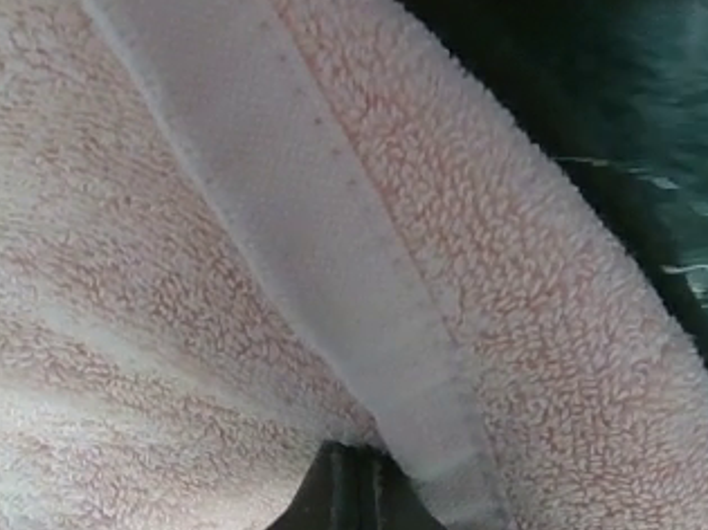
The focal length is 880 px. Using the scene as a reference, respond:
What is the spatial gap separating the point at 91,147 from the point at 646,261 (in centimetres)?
7.5

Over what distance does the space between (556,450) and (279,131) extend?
0.060 meters

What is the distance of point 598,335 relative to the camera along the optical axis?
118 millimetres

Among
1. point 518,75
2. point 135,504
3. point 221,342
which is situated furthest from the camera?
point 135,504

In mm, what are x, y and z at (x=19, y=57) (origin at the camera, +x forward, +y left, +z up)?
(111, 41, 25)

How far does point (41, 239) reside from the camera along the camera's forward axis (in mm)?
123

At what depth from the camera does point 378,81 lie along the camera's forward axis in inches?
4.14

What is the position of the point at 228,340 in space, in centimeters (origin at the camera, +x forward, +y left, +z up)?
(12.9, 1.8, -1.1)

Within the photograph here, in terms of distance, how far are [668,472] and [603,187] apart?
0.148 ft

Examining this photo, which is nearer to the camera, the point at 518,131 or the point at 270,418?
the point at 518,131

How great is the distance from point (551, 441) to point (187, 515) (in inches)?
2.68

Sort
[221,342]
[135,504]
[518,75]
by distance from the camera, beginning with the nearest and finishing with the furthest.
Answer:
[518,75], [221,342], [135,504]

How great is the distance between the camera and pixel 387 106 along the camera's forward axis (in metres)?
0.106

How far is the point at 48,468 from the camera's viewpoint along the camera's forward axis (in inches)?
5.99

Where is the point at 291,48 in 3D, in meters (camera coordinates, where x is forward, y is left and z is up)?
(0.104, 0.007, 0.025)

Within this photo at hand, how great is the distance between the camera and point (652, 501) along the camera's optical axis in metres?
0.129

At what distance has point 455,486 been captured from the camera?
13.1cm

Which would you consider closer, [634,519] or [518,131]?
[518,131]

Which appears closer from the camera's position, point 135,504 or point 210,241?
point 210,241

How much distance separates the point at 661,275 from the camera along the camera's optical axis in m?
0.119

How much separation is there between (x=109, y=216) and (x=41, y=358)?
0.100 feet

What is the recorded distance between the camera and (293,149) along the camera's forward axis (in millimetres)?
109
